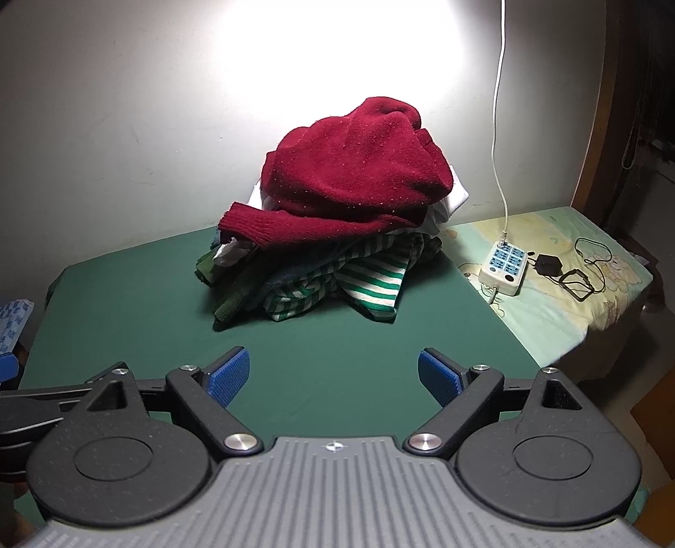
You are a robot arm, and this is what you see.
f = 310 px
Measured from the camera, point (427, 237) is 19.1 inches away.
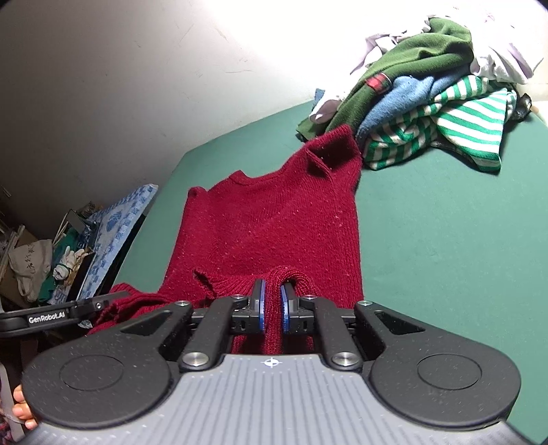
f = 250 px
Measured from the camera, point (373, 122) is 10.1 inches away.
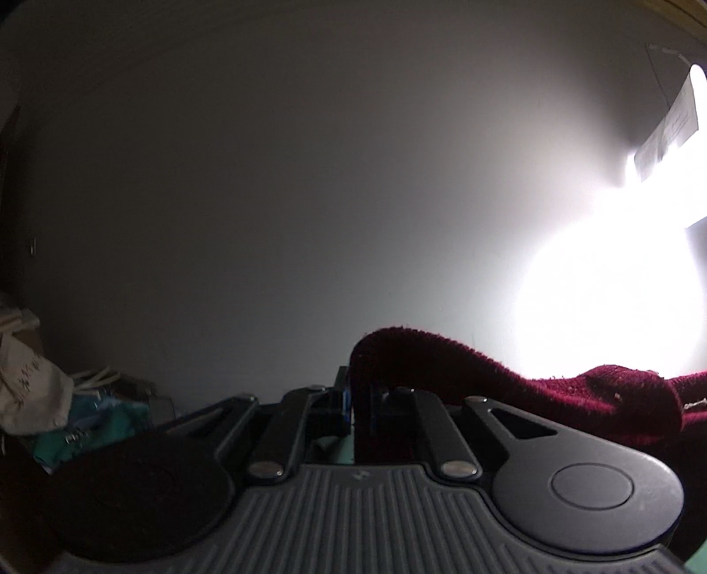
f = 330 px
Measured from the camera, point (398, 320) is 28.6 inches away.
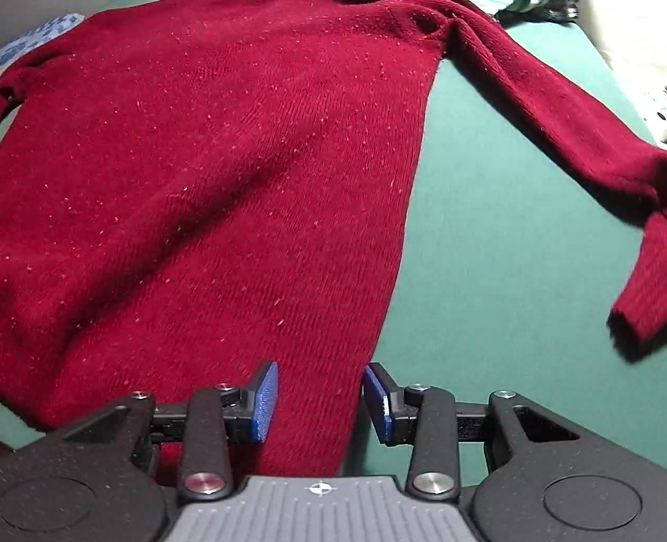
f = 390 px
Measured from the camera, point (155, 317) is 7.8 inches away.
